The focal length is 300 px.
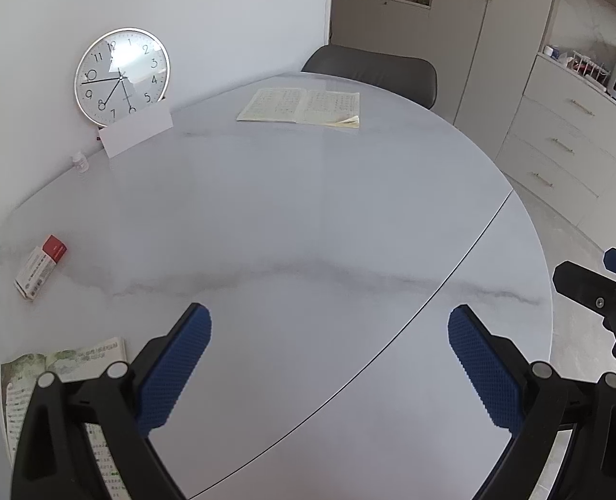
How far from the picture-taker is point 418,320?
1.227ft

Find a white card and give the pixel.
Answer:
[136,132]

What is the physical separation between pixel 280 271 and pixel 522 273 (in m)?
0.411

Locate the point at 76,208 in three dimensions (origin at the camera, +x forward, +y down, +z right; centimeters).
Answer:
(49.6, -8.0, -51.3)

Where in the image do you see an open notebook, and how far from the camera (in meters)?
(301, 106), 0.716 meters

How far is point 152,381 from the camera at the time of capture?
0.072 m

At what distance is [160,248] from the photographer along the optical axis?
1.447 ft

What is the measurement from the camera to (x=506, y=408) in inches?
2.44

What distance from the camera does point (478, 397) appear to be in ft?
0.990

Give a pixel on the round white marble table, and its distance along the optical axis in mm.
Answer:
(287, 215), 486 mm

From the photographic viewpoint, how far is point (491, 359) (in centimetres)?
7.4

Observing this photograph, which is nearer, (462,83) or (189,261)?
(189,261)

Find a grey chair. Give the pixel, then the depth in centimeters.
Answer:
(373,69), 85.8 centimeters

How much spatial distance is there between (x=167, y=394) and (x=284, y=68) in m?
1.061

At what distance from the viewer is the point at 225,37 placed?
0.664 m

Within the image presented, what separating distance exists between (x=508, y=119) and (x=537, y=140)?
24.8 cm

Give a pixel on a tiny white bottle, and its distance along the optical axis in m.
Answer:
(80,162), 0.549 m

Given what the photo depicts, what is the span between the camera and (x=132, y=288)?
39.6 centimetres

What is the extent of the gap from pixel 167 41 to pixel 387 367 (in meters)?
0.855

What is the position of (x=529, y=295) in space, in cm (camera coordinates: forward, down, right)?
(38.6, 8.4, 36.6)

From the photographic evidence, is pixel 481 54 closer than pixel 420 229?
No

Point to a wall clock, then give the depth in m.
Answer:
(122, 77), 0.524 m

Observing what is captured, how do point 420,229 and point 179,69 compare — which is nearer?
point 420,229
